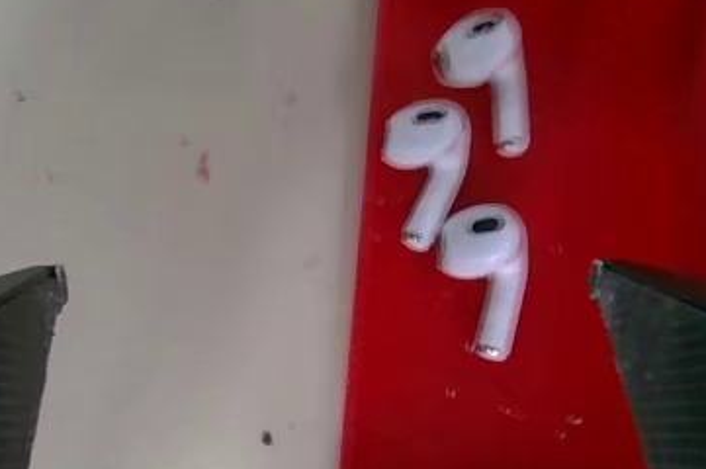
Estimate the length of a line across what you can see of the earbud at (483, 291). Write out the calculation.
Physical span ≈ 3.3 cm
Opposite edges: (483, 206), (483, 356)
Span in the image = 356 − 206 = 150 px
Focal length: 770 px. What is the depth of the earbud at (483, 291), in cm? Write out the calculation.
Depth = focal length × physical span ÷ span in the image = 770 × 3.3 ÷ 150 = 16.9 cm
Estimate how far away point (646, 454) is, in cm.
9.0
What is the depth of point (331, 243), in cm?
18.9
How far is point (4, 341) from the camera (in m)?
0.083
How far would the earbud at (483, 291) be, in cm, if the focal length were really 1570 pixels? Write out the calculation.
Depth = focal length × physical span ÷ span in the image = 1570 × 3.3 ÷ 150 = 34.5 cm
